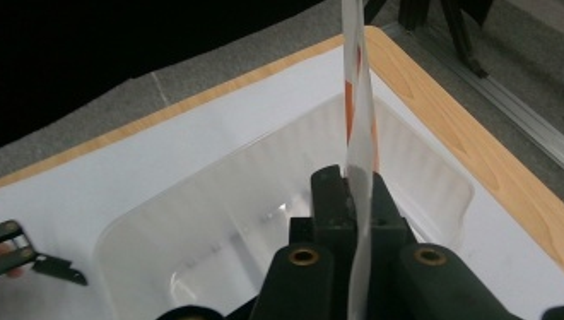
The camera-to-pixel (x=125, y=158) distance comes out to 42 centimeters.
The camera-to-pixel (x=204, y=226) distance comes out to 31 centimeters.
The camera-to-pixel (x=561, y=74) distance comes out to 123 centimeters.
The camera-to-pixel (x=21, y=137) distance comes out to 126 centimeters.
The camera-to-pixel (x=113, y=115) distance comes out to 131 centimeters.
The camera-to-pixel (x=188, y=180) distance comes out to 28 centimeters.
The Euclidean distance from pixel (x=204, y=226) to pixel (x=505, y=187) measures 29 centimeters.
